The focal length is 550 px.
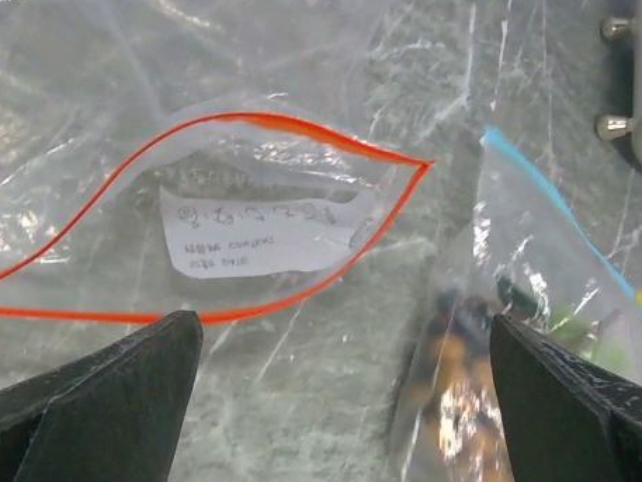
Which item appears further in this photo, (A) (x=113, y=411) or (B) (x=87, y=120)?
(B) (x=87, y=120)

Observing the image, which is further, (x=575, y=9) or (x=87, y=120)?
(x=575, y=9)

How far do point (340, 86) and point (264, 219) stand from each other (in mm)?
112

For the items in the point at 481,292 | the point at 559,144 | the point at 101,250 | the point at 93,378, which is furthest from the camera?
the point at 559,144

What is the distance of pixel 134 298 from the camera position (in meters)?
0.28

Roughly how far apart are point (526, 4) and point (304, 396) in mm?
418

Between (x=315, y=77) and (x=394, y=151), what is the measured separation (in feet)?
0.24

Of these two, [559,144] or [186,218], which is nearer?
[186,218]

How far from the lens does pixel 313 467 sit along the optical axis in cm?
31.1

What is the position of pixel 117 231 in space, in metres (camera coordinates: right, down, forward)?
(-0.100, -0.005, 0.278)

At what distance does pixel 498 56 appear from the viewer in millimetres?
468

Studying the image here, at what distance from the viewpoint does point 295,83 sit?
351 millimetres

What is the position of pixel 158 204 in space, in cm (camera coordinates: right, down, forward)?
(-8.4, -1.9, 29.1)

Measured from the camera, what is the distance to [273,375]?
1.009ft

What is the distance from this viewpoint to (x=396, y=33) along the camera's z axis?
0.41 meters

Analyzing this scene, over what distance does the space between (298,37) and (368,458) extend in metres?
0.27

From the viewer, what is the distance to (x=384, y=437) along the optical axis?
33.9 centimetres

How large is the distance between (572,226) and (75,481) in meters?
0.46

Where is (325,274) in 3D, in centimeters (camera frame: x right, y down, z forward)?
(0.3, 2.1, 33.7)

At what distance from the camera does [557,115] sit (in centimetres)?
50.3

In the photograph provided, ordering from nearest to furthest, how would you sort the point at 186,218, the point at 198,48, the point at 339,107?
1. the point at 186,218
2. the point at 198,48
3. the point at 339,107

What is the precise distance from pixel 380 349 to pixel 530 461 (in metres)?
0.24

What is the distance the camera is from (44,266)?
0.849 feet
